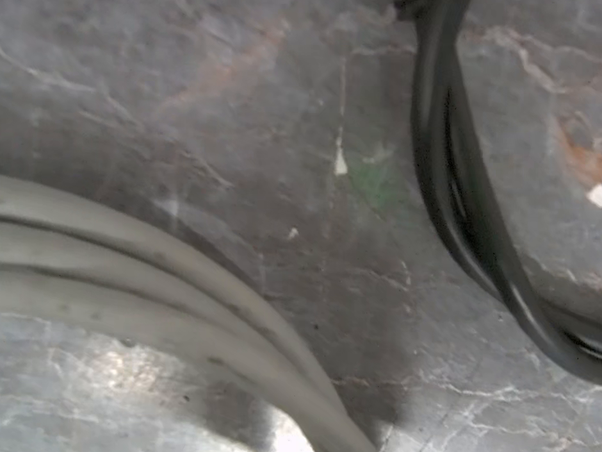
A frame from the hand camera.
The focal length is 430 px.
1. So which is further, the flat black lead at pixel (444, 168) or the point at (250, 426)?
the point at (250, 426)
2. How far away from the viewer does the point at (527, 77) sit in metres? No need to be exact.
approx. 0.09 m
3. Tell me the distance between the camera and the point at (485, 336). I need it in metres. No need to be exact.
approx. 0.10 m
4. Report the point-to-point distance between the flat black lead at pixel (444, 168) and the point at (485, 336). I need it in metres. No need to be exact.
approx. 0.04 m
5. Please report the distance between the lens and the point at (360, 197). I need it in metres. No need to be exact.
approx. 0.09 m
6. how about the point at (464, 449), is it farther than 0.18 m from the camera
Write 1 for yes and 0 for no.
0
7. is the point at (305, 275) closer than 0.054 m to the camera
Write 1 for yes and 0 for no.
0
